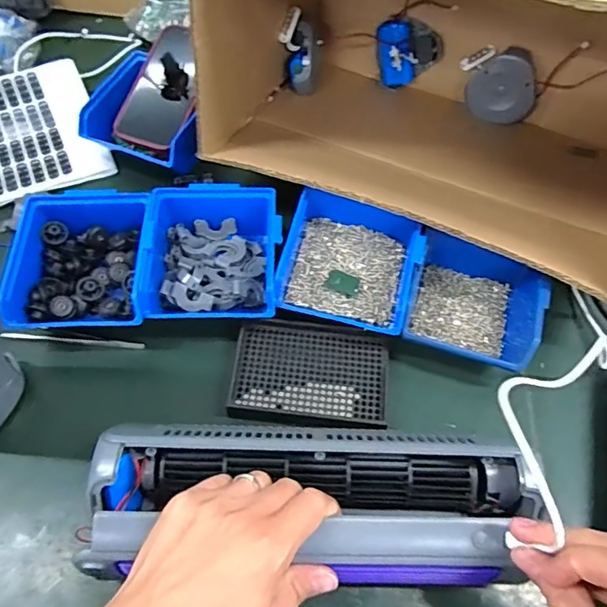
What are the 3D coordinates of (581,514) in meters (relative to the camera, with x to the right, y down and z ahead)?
(0.228, 0.173, 0.427)

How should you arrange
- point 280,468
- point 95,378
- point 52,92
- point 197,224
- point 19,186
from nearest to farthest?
point 280,468, point 95,378, point 197,224, point 19,186, point 52,92

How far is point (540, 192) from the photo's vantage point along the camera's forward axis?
1.931 feet

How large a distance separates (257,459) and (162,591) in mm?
112

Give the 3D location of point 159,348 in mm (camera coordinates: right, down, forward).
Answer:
(-137, 43, 490)

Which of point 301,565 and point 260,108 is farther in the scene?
point 260,108

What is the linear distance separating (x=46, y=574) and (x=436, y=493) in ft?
0.97

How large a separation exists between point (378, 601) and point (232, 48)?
19.45 inches

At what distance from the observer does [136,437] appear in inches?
14.29

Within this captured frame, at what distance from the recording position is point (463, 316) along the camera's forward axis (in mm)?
497

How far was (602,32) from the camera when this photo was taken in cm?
56.3

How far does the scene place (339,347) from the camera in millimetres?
478

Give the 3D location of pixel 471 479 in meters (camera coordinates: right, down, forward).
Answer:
(0.120, 0.126, 0.371)

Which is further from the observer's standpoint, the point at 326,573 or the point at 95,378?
the point at 95,378

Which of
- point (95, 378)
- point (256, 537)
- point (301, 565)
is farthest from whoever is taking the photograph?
point (95, 378)

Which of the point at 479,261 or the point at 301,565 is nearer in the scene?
the point at 301,565

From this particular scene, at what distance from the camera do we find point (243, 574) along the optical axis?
0.900 ft

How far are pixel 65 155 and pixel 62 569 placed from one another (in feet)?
1.47

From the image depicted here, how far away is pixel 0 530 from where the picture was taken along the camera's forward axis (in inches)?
15.75

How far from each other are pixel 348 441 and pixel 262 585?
0.12 metres

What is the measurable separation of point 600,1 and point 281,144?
33.5 cm

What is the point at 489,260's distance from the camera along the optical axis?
523mm

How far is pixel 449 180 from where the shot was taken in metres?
0.61
